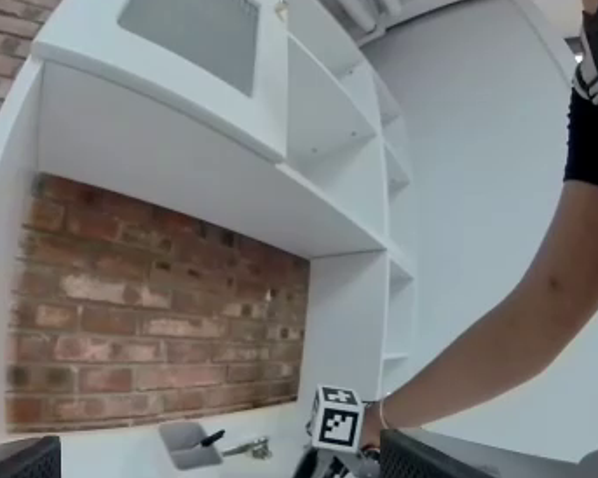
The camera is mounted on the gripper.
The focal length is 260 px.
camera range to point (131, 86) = 214 millimetres
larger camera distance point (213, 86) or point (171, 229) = point (171, 229)
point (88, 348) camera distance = 345 millimetres
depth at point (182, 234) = 562 millimetres
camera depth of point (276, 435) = 567 millimetres
